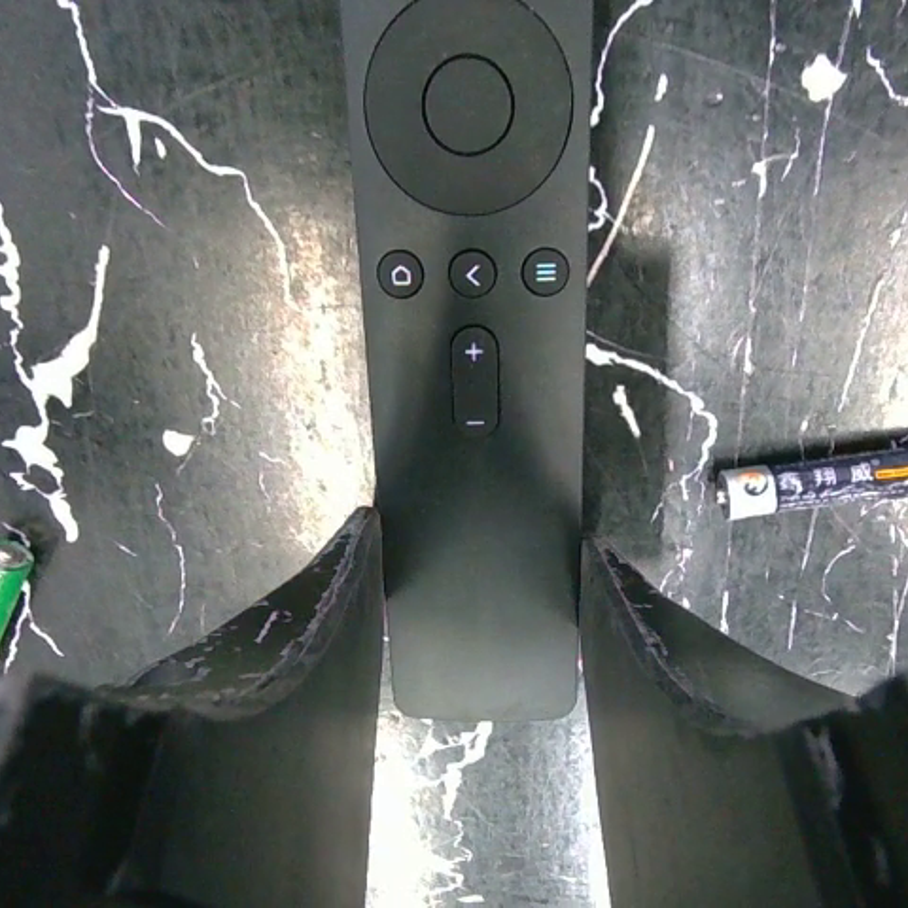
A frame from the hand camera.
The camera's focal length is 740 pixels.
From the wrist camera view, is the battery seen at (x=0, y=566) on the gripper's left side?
Yes

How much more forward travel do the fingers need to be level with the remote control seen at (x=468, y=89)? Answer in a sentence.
Ignoring sideways offset, the remote control seen at (x=468, y=89) is ahead of the fingertips along the gripper's axis by 1.3 inches.

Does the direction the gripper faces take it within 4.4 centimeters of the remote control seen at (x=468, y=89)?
No

